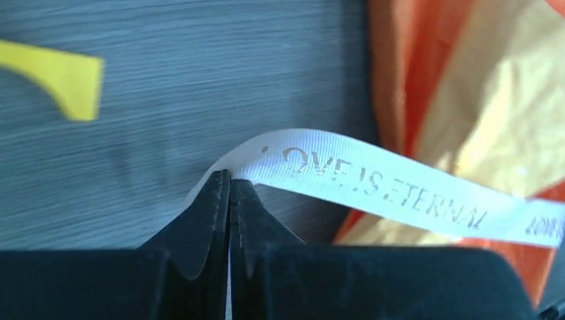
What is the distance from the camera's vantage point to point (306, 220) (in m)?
0.26

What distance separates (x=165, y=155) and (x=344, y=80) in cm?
11.9

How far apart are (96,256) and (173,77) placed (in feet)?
0.58

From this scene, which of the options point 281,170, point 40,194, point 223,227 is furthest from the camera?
point 40,194

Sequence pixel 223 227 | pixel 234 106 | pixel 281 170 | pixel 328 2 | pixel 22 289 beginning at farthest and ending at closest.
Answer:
pixel 328 2 > pixel 234 106 > pixel 281 170 > pixel 223 227 > pixel 22 289

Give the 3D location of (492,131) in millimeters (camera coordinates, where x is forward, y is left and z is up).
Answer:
(199, -92, 13)

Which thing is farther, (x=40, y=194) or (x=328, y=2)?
(x=328, y=2)

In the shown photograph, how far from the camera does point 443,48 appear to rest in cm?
24.2

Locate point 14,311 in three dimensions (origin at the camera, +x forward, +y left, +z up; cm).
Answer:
(3.0, 2.0, -1.1)

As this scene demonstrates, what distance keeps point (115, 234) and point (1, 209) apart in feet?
0.16

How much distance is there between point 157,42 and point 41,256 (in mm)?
176

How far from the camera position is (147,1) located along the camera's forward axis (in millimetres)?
188

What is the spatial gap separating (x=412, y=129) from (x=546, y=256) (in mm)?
108

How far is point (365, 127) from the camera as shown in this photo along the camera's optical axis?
0.27m

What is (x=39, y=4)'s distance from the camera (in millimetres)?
162

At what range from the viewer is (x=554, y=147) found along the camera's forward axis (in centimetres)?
19.7

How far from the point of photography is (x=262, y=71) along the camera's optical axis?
0.743ft

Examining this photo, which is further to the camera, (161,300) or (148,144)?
(148,144)

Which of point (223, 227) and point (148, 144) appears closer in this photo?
point (223, 227)

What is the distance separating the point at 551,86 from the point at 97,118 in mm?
199

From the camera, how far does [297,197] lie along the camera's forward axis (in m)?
0.25

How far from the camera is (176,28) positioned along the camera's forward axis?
197 millimetres

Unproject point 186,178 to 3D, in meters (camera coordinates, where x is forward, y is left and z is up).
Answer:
(0.209, 0.048, -0.009)
